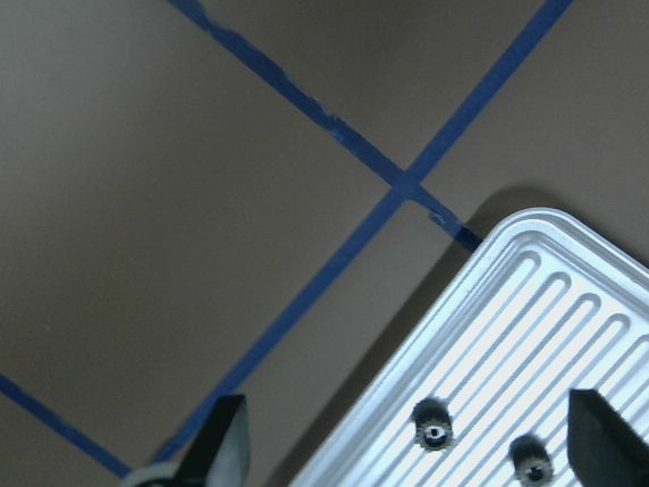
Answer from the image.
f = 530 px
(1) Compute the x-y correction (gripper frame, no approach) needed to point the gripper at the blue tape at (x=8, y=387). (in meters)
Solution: 0.228 m to the left, 0.062 m down
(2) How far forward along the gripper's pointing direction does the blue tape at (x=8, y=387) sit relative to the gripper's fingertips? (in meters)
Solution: 0.147 m
